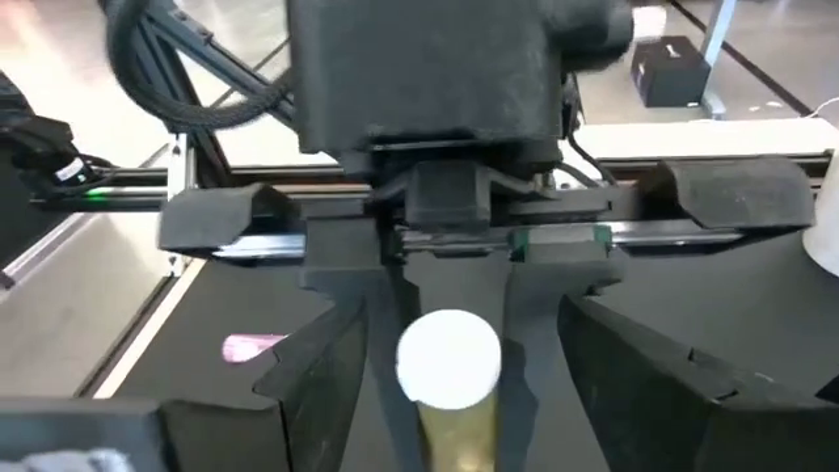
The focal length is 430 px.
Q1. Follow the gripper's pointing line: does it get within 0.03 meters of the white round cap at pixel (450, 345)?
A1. yes

